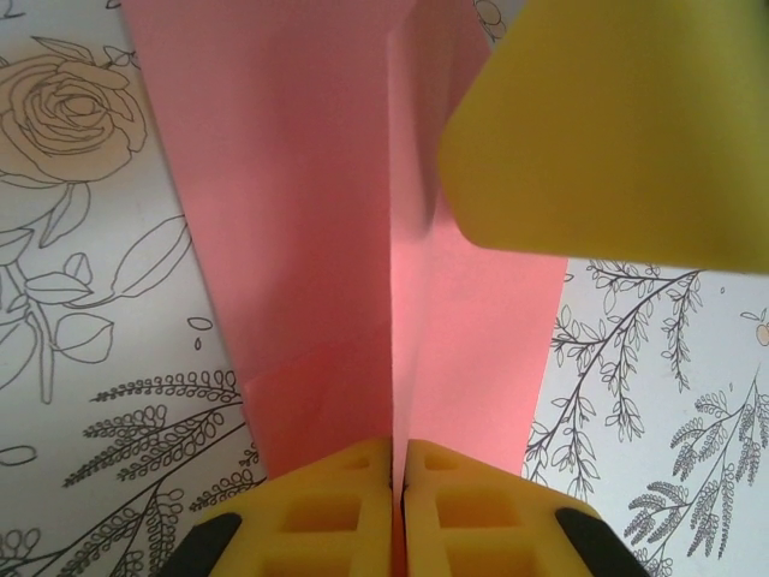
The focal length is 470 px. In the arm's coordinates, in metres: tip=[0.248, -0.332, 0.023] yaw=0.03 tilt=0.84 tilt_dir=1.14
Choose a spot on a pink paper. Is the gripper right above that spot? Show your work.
Pink paper: at (303, 111)
Spot straight below the gripper: (381, 458)
Error right in the image ≈ -0.022 m
Error up in the image ≈ 0.078 m
Image right, in the arm's axes = (cos(yaw), sin(yaw)) = (cos(0.03), sin(0.03)) = (1.000, 0.030)
Image up, in the arm's axes = (-sin(yaw), cos(yaw)) = (-0.030, 1.000)
Move = error right × image right + error up × image up = -0.022 × (1.000, 0.030) + 0.078 × (-0.030, 1.000) = (-0.024, 0.077) m
Target = tip + move = (0.248, -0.332) + (-0.024, 0.077) = (0.224, -0.255) m
Length of the move = √((-0.024)² + 0.077²) = 0.081 m
Lined up (within 0.02 m)? 0.081 ≥ 0.02, so no
